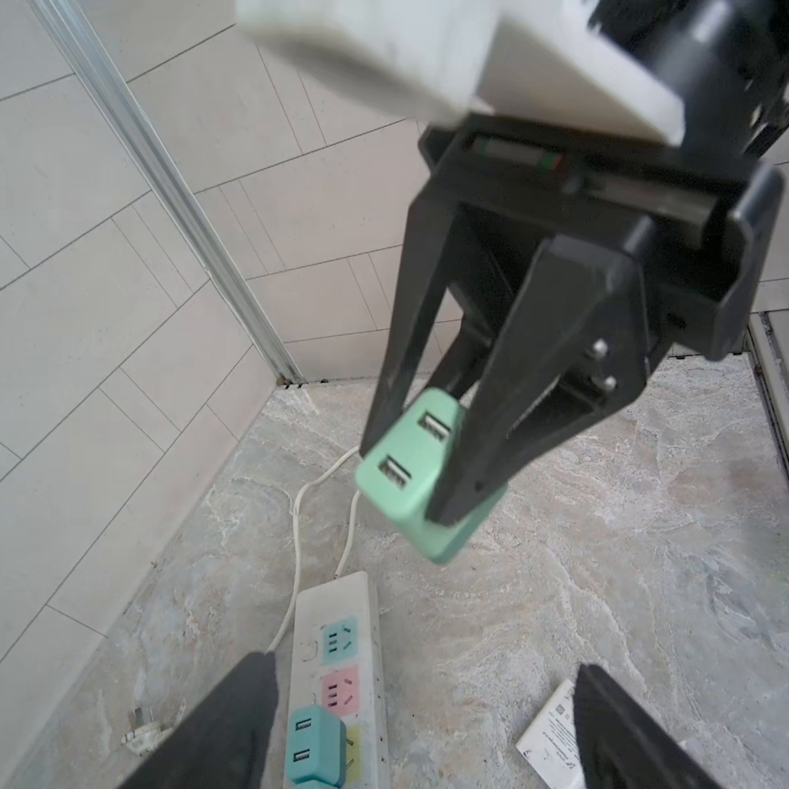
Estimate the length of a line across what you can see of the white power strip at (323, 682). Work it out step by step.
Physical size: about 8.3 cm
Edges: (290, 685), (381, 679)
Apparent size = sqrt((381 - 290)^2 + (685 - 679)^2) = 91 px
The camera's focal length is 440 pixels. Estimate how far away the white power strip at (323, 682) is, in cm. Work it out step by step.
Distance from the camera = focal length * physical size / apparent size = 440 * 8.3 / 91 = 40.1 cm
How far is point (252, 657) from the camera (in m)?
0.089
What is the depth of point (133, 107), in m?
0.564
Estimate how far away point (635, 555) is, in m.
0.396
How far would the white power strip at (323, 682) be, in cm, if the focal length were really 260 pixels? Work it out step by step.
Distance from the camera = focal length * physical size / apparent size = 260 * 8.3 / 91 = 23.7 cm
